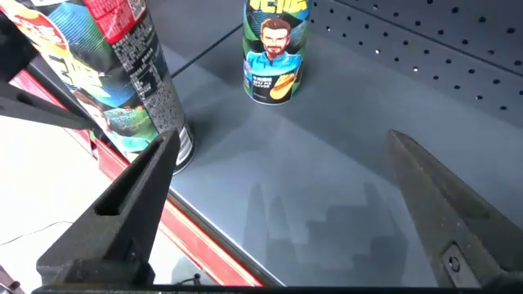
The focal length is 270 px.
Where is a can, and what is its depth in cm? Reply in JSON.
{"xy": [274, 17], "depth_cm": 21.7}
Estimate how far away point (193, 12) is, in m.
0.403
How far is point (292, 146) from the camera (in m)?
0.278
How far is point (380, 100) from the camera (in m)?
0.314
